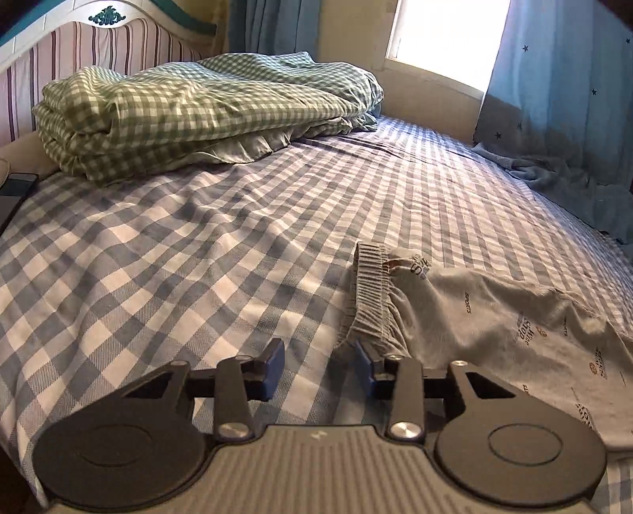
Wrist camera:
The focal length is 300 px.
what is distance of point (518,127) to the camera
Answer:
104.2 cm
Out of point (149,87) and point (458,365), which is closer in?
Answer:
point (458,365)
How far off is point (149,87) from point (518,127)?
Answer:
146.6 cm
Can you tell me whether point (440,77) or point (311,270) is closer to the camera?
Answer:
point (311,270)
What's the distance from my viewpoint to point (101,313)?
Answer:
17.2 cm
